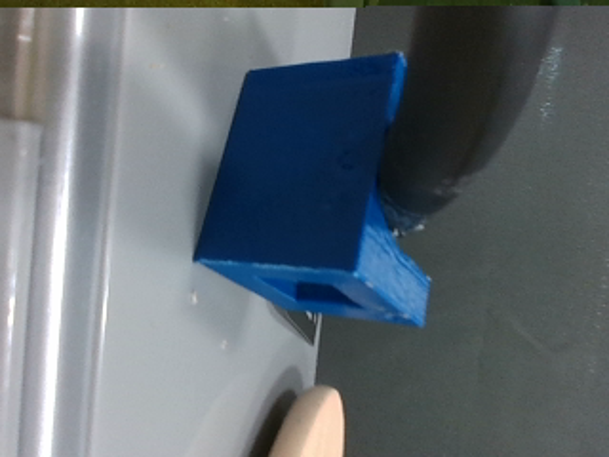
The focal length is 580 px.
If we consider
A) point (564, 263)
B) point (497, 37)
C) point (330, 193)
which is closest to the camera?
point (497, 37)

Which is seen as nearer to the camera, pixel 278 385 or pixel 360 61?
pixel 360 61

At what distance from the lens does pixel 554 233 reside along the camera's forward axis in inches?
15.07

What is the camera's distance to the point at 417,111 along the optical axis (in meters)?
0.082

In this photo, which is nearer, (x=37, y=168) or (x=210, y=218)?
(x=37, y=168)

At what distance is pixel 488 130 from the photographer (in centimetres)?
7.5

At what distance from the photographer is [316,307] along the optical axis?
14.8 cm

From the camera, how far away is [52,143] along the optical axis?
87 mm

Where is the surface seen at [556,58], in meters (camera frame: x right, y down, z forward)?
(0.160, -0.110, 0.385)

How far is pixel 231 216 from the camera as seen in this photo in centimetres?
12.7

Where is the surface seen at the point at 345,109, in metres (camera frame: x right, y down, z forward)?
(0.007, -0.025, 0.123)

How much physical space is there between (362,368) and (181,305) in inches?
12.23

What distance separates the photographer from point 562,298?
0.381 metres

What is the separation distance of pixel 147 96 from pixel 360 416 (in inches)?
14.21

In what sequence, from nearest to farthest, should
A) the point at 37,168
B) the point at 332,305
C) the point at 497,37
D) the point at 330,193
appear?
the point at 497,37
the point at 37,168
the point at 330,193
the point at 332,305

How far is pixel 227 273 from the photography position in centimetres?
13.2

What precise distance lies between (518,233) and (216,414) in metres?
0.290

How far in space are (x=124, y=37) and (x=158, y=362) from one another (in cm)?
6.3

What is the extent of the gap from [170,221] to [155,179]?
10 millimetres

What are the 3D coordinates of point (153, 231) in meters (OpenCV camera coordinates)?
(-0.031, 0.001, 0.111)

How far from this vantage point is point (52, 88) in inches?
3.41

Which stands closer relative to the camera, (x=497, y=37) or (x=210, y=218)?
(x=497, y=37)

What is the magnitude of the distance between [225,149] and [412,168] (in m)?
0.055
